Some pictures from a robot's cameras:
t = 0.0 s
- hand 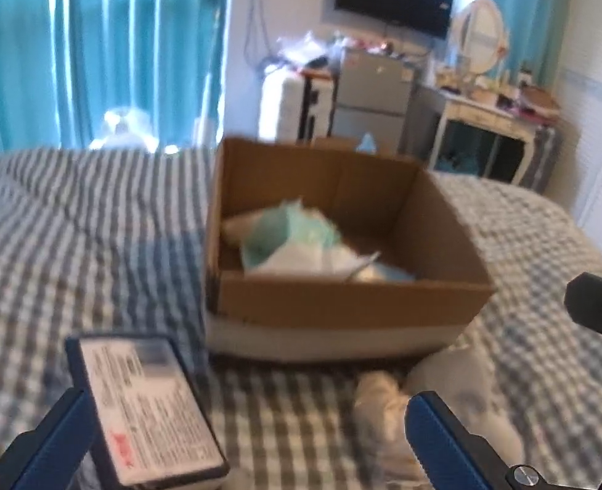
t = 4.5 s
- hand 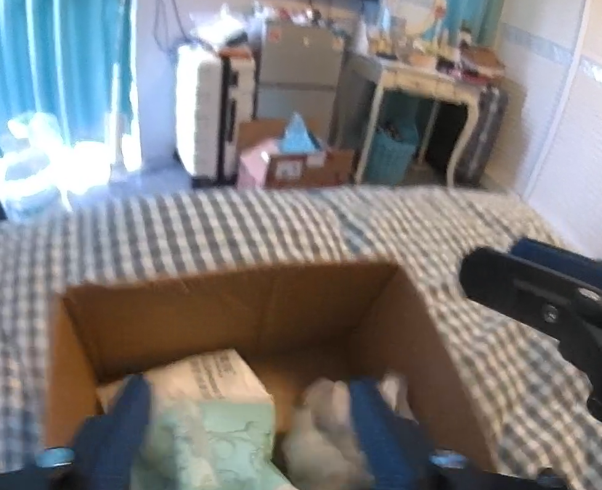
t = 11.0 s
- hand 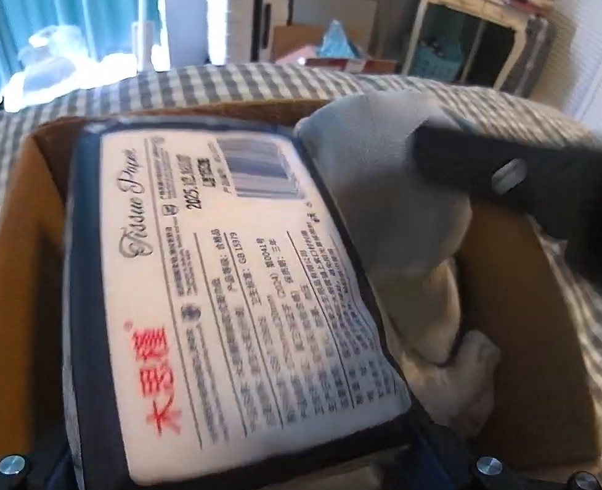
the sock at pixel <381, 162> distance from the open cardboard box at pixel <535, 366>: 121 mm.
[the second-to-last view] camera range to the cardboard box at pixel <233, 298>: 227 mm.
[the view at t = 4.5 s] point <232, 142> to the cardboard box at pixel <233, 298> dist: 1560 mm.
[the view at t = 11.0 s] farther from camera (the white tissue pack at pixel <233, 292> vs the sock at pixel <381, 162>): The sock.
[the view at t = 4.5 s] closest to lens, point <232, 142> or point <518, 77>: Point <232, 142>.
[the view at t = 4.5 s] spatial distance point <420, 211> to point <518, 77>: 2312 mm.
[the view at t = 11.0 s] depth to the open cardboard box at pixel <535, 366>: 150 mm.
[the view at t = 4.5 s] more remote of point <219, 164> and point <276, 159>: Point <219, 164>.
